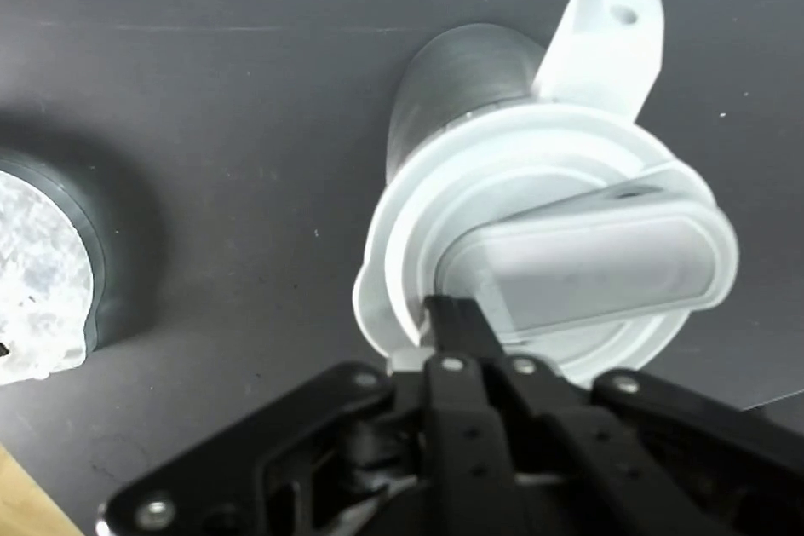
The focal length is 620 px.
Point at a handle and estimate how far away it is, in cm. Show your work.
Pixel: (605, 47)
Edge pixels: (560, 20), (662, 56)
Span in pixels = sqrt((662 - 560)**2 + (56 - 20)**2) = 108 px
Physical span ~ 2.8 cm
Depth = focal length * physical span / span in pixels = 620 * 2.8 / 108 = 16.1 cm
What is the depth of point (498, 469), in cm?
8.9
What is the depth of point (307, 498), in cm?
10.7
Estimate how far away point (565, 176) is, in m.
0.159
